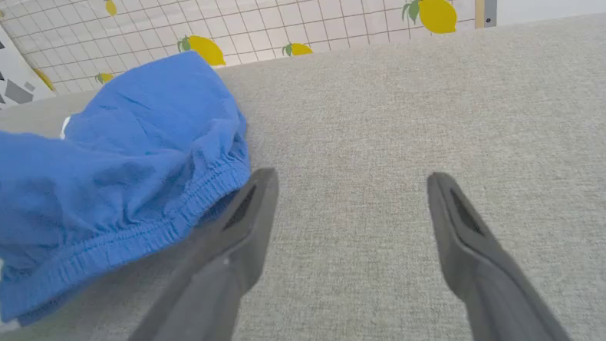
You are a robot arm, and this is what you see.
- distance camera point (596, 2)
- The depth of point (596, 2) is 33.4 inches.
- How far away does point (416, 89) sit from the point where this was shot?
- The image puts point (416, 89) at a depth of 11.0 inches.
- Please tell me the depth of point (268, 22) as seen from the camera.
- From where the picture was taken, point (268, 22) is about 35.7 inches away.
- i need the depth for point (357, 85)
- The image puts point (357, 85) at a depth of 12.2 inches.
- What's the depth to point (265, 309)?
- Point (265, 309) is at a depth of 7.1 inches.
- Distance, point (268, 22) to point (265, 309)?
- The segment joining point (268, 22) and point (265, 309) has a length of 33.2 inches.
